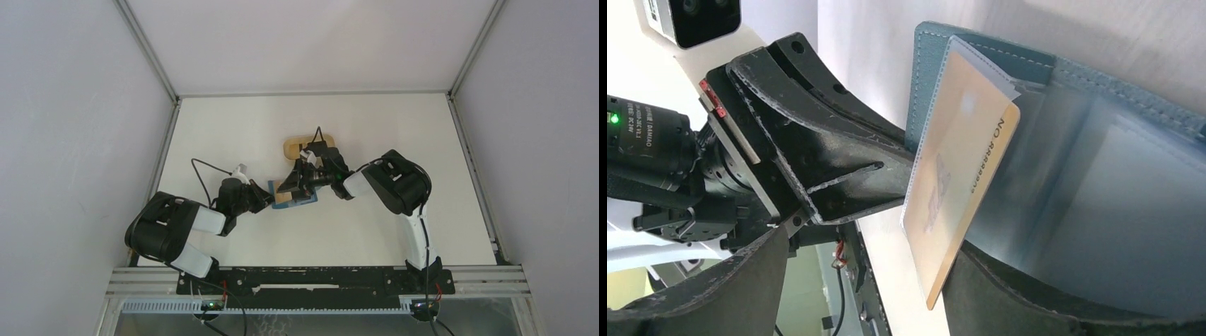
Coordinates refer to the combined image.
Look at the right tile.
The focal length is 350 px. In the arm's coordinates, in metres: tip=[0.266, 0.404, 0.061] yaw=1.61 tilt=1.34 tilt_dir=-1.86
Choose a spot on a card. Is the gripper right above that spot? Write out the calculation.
Card: pixel (956, 178)
Where the gripper would land: (915, 225)
Error right in the picture: about 0.027 m
Error up in the picture: about 0.039 m
Picture right, in the arm's axes = (cos(yaw), sin(yaw)) = (cos(1.61), sin(1.61)) = (-0.039, 0.999)
Picture up, in the arm's axes = (-sin(yaw), cos(yaw)) = (-0.999, -0.039)
Move = error right * picture right + error up * picture up = 0.027 * (-0.039, 0.999) + 0.039 * (-0.999, -0.039) = (-0.040, 0.025) m
Goal = tip + move = (0.266, 0.404) + (-0.040, 0.025) = (0.226, 0.429) m
Length of the move = sqrt((-0.040)^2 + 0.025^2) = 0.047 m
Lined up (within 0.02 m)? 0.047 >= 0.02, so no
